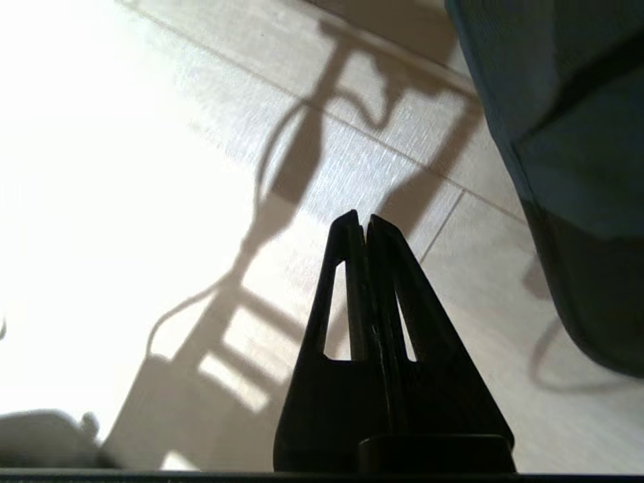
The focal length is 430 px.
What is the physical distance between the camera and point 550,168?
0.229 m

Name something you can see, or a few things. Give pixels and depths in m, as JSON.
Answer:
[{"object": "slipper", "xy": [631, 201], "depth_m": 0.218}]

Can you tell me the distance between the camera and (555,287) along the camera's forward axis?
24.9 centimetres

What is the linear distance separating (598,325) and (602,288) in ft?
0.079

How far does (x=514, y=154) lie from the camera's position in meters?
0.238

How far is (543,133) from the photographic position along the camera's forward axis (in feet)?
0.750

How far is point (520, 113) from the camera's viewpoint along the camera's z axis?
234 millimetres

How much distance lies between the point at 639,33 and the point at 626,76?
0.020 m

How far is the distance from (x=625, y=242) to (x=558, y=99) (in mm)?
83

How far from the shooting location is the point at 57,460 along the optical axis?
48.4 cm

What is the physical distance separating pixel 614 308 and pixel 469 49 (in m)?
0.166

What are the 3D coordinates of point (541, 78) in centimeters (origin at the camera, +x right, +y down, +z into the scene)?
(11.9, -8.8, 23.1)

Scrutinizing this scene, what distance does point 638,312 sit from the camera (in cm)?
22.6

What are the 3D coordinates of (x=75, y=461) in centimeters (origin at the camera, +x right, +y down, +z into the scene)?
(-27.1, 24.2, 47.5)

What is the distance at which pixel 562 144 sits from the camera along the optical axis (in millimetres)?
226
